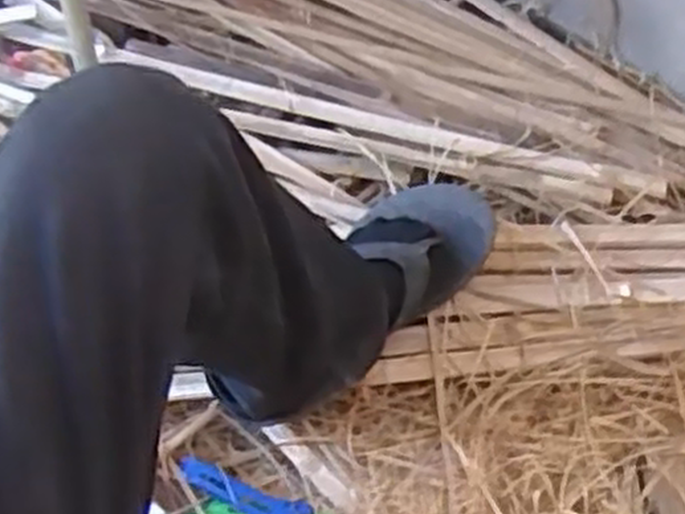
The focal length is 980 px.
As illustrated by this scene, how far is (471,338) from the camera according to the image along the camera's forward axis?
91.8 cm

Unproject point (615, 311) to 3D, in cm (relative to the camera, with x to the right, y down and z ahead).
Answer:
(25.9, 5.2, 90.2)

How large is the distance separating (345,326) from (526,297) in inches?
8.34

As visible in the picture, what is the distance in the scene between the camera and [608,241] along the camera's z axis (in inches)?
36.97

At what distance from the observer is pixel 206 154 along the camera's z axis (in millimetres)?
514

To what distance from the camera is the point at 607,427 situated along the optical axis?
83.8 centimetres

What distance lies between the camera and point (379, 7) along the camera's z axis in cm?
110.8

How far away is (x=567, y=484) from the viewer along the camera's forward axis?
0.828 m

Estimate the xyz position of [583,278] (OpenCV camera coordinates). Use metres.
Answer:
(0.233, 0.021, 0.922)

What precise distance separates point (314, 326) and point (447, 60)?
44.5 centimetres

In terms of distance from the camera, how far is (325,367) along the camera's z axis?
2.620 ft

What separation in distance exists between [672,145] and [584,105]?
0.101m

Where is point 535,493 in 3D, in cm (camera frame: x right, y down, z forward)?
(17.0, 20.7, 83.1)

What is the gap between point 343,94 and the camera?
3.427 ft

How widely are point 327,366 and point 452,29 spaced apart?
0.454 metres

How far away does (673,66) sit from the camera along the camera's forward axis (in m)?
0.996
